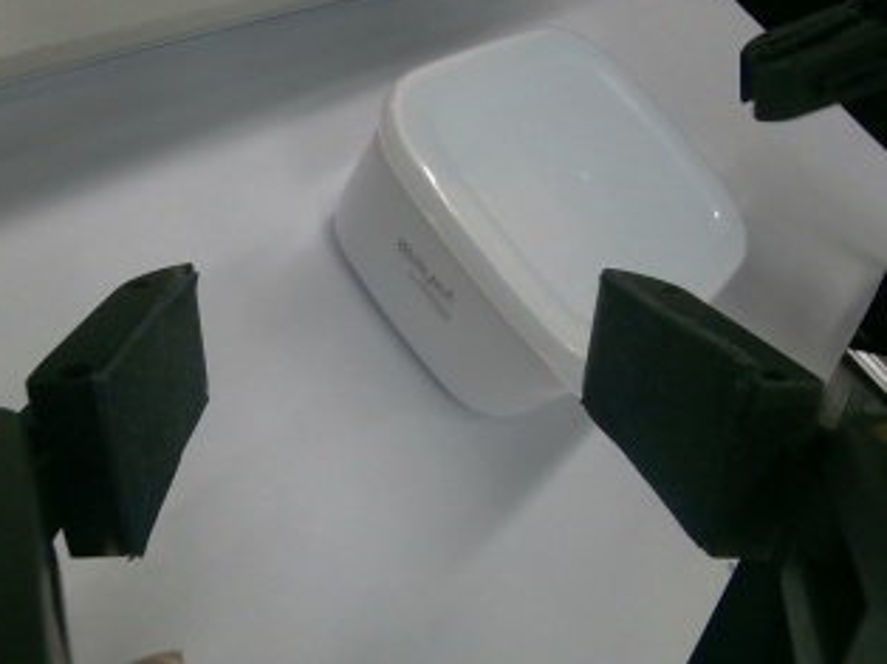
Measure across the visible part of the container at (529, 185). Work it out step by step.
True size ≈ 12.9 cm
Opposite edges: (384, 313), (658, 113)
Size in pixels = √((658 − 384)² + (313 − 113)²) = 339 px
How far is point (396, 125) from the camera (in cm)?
17.4
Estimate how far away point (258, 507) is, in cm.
17.6
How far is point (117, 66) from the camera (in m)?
0.224
